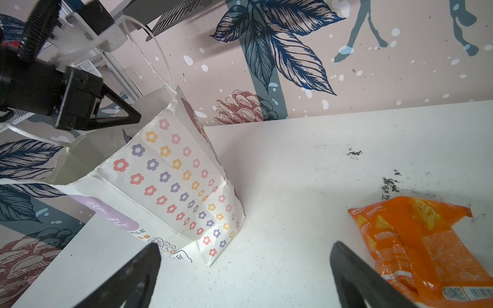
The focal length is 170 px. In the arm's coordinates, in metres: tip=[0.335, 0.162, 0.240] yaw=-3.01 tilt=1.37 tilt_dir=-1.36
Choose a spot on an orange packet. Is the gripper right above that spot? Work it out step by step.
Orange packet: pixel (427, 240)
Where the gripper would land: below the picture
Gap right in the picture ≈ 0.160 m
Gap up in the picture ≈ 0.049 m
Picture right, in the arm's axes = (cos(yaw), sin(yaw)) = (cos(-3.01), sin(-3.01)) = (-0.991, -0.131)
Picture up, in the arm's axes = (-sin(yaw), cos(yaw)) = (0.131, -0.991)
Move = gap right · picture right + gap up · picture up = 0.160 · (-0.991, -0.131) + 0.049 · (0.131, -0.991) = (-0.152, -0.070) m
Target = tip + move = (0.335, 0.162) + (-0.152, -0.070) = (0.183, 0.092) m
Distance to move = √((-0.152)² + (-0.070)²) = 0.167 m
Lined up (within 0.02 m)? 0.167 ≥ 0.02, so no
